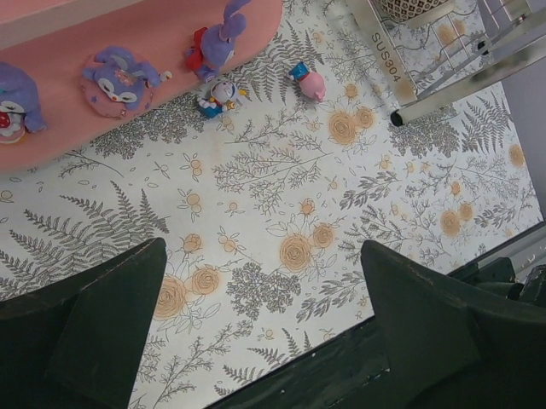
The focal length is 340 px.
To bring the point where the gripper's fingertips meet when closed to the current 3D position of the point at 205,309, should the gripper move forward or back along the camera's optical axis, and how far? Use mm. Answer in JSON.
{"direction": "forward", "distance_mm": 181}

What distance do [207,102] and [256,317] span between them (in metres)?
0.226

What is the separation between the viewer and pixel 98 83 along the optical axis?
255 millimetres

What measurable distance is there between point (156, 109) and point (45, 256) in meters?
0.169

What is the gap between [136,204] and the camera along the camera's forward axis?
31.6 cm

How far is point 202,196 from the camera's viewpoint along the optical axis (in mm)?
343

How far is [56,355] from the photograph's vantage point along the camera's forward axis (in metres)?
0.074

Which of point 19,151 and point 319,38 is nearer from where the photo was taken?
point 19,151

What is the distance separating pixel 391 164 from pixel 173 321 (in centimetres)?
33.5

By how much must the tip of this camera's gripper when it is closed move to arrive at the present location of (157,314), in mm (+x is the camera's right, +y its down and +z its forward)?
(-101, 83, 163)

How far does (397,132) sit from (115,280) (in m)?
0.446

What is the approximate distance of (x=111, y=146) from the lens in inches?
12.35

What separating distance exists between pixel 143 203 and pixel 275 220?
0.459ft

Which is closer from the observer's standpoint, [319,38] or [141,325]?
[141,325]

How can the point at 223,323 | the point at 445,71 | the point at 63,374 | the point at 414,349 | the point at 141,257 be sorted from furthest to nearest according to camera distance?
the point at 445,71 → the point at 223,323 → the point at 141,257 → the point at 414,349 → the point at 63,374

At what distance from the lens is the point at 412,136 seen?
475 mm

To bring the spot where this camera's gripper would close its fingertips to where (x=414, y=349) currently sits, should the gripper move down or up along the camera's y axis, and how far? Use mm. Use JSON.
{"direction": "down", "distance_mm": 24}

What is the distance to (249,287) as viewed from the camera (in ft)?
1.152

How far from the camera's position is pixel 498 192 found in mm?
539

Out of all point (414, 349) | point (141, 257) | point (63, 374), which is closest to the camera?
point (63, 374)

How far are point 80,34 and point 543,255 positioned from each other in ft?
2.413

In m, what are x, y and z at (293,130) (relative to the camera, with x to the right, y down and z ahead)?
(0.033, -0.091, 0.397)

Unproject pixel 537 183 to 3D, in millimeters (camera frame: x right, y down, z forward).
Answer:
(497, -44, 605)

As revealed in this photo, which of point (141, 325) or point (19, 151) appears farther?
point (19, 151)

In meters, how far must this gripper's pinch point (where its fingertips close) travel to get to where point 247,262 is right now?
0.209

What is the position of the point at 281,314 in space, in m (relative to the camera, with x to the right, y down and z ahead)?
(0.016, 0.116, 0.362)

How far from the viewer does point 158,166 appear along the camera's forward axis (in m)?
0.329
